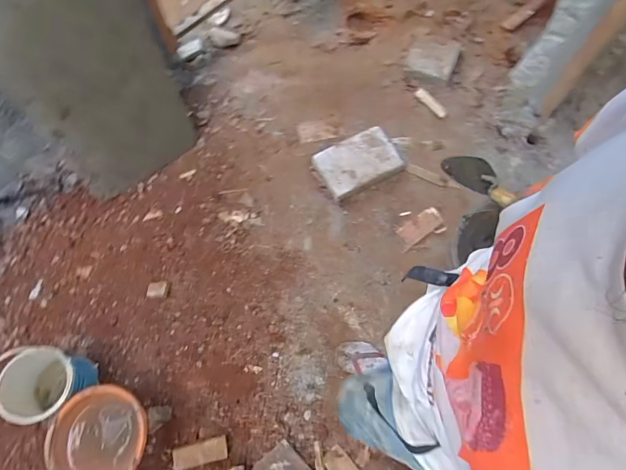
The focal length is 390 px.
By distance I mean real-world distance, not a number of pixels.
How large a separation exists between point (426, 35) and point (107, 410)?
2.01 meters

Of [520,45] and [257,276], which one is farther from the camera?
[520,45]

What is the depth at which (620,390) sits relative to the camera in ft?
0.55

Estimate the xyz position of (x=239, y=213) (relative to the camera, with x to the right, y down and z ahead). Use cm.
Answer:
(-28.4, -8.4, 150.8)

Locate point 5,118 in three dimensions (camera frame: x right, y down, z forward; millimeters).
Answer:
(-1085, -410, 1365)

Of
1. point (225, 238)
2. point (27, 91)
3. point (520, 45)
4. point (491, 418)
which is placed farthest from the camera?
point (520, 45)

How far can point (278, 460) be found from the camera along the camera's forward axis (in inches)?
46.49

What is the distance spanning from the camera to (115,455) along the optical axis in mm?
1056

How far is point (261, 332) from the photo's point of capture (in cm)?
133.2

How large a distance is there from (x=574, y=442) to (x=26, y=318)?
163.4 cm

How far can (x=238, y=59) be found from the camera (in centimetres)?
181.6

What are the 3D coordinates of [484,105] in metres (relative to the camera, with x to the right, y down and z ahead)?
(0.782, -0.593, 1.769)

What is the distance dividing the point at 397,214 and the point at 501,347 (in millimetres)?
1310

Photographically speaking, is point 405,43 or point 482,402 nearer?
point 482,402

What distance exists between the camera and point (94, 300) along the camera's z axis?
1.36m

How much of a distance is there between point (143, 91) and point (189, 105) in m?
0.24

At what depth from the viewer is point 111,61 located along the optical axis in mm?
1302

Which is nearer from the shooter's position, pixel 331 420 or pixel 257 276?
pixel 331 420

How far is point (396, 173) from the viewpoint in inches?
62.08

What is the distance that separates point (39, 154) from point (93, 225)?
1.675 ft

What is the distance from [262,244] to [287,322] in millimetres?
305

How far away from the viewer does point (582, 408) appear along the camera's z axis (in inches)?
7.11

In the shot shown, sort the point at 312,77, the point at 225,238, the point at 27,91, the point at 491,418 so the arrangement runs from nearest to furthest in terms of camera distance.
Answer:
the point at 491,418, the point at 27,91, the point at 225,238, the point at 312,77
